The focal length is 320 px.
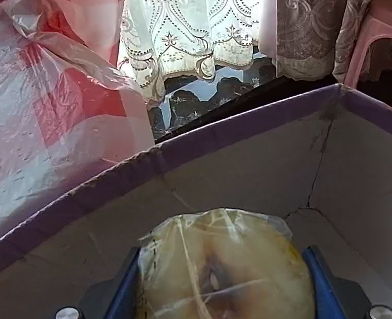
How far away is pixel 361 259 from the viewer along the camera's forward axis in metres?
0.199

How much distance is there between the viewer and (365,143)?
0.158 m

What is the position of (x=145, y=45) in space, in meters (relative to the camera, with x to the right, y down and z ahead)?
(-0.165, -0.363, 0.957)

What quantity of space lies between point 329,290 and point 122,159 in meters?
0.115

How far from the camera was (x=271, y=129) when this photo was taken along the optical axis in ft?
0.504

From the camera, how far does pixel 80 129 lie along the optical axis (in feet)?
0.519

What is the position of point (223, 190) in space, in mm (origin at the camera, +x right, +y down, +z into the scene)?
(15, 17, 173)

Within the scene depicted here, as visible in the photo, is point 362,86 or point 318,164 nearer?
point 318,164

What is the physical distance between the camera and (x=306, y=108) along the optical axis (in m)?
0.154

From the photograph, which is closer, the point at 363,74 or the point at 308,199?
the point at 308,199

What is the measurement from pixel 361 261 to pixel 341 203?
0.049m

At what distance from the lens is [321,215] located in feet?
0.747

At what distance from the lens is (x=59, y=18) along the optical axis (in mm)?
245

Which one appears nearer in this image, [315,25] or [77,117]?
[77,117]

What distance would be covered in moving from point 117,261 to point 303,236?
135 millimetres

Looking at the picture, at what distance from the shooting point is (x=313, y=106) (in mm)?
154

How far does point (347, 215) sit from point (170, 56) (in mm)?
937
